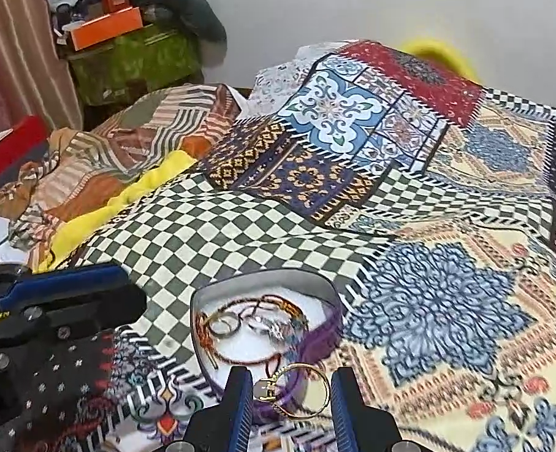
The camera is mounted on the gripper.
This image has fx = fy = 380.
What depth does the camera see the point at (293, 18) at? Looks like 135.5 cm.
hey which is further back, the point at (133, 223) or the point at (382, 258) The more distant is the point at (133, 223).
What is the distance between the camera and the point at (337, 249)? Estimated at 30.6 cm.
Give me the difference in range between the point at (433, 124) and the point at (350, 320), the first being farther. 27.2 cm farther.
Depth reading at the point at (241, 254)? I'd say 31.4 cm.
